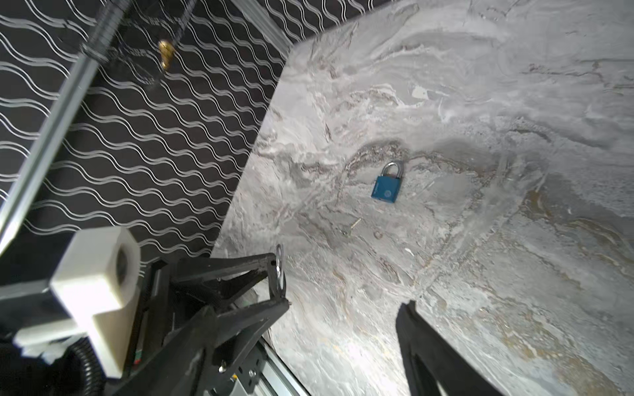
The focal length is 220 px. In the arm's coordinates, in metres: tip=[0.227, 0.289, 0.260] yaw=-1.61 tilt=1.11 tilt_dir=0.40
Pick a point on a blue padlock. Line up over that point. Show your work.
Blue padlock: pixel (388, 183)
Spot straight below the gripper: (438, 316)
Error right in the image ~ -0.023 m
Error up in the image ~ 0.171 m
Image right, in the arm's axes = (cos(yaw), sin(yaw)) = (cos(-1.61), sin(-1.61)) = (-0.039, -0.999)
Image up, in the arm's axes = (-sin(yaw), cos(yaw)) = (0.999, -0.039)
Move = error right * image right + error up * image up = -0.023 * (-0.039, -0.999) + 0.171 * (0.999, -0.039) = (0.172, 0.016) m
Target = tip + move = (0.227, 0.289) + (0.172, 0.016) = (0.399, 0.305) m
Distance to move = sqrt(0.172**2 + 0.016**2) = 0.173 m
Already lined up (within 0.02 m)? 0.173 >= 0.02, so no
